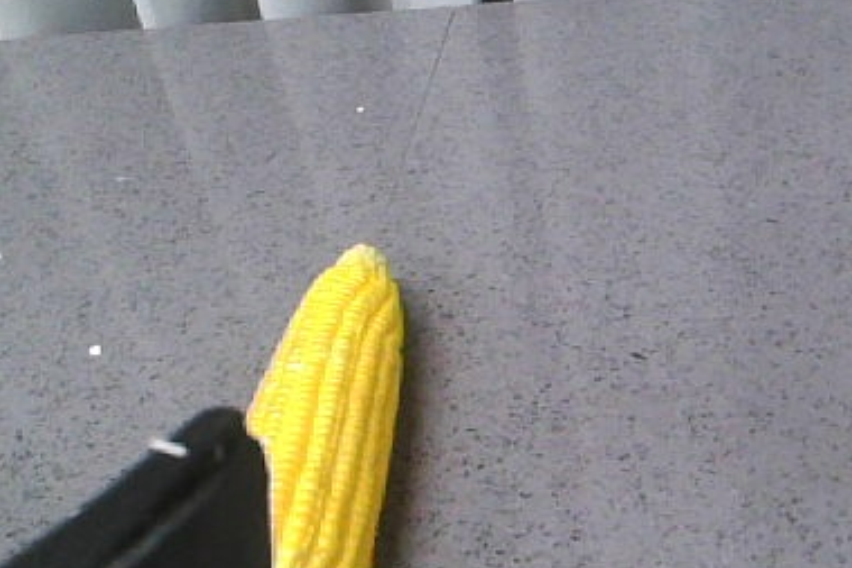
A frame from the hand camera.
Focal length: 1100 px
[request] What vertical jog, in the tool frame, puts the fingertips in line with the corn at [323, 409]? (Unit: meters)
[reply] down by 0.127
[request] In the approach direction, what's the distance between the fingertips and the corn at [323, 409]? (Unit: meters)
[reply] 0.213
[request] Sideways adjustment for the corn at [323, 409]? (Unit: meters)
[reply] left by 0.083
